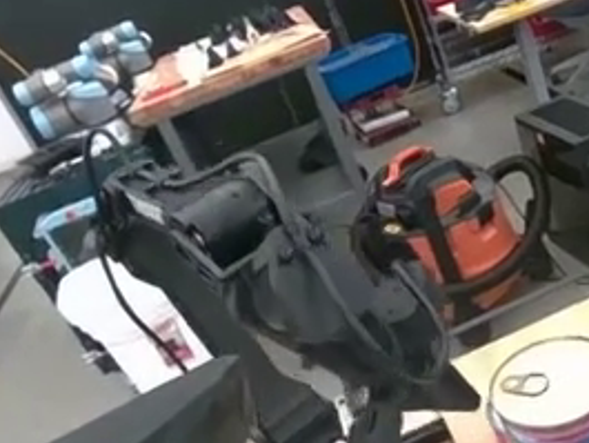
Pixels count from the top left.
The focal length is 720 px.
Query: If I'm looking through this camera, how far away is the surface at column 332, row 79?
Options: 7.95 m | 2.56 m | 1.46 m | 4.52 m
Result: 4.52 m
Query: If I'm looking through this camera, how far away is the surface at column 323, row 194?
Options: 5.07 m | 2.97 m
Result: 2.97 m
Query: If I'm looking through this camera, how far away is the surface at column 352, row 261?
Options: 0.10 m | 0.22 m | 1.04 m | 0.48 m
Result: 0.48 m
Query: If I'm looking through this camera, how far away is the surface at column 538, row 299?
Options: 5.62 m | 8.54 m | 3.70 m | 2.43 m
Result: 2.43 m
